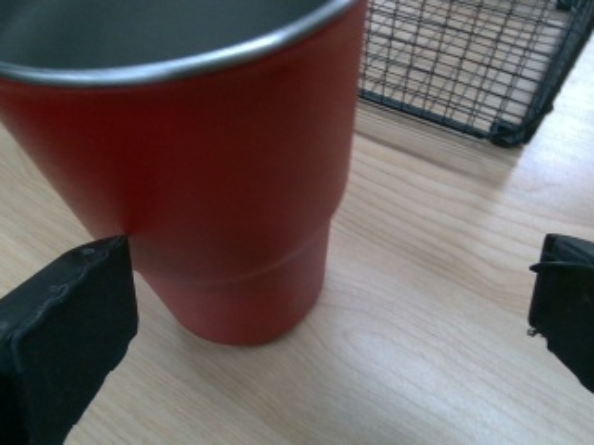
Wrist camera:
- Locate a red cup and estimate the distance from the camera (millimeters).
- (x=212, y=186), 80 millimetres
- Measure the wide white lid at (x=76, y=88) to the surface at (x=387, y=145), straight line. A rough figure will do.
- wide white lid not found
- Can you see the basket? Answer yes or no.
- yes
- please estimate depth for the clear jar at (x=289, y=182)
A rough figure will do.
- clear jar not visible
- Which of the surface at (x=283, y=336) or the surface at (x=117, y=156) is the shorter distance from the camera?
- the surface at (x=117, y=156)
